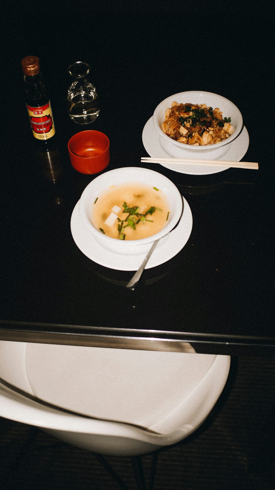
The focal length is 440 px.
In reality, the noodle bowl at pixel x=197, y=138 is 16 cm wide.
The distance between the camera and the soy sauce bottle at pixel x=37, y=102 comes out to 78 cm.
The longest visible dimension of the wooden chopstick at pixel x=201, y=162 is 21 cm.
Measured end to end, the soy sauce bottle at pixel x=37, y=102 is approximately 16 cm.
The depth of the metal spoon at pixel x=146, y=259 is 65 cm.
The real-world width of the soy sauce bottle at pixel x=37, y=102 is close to 4 cm.
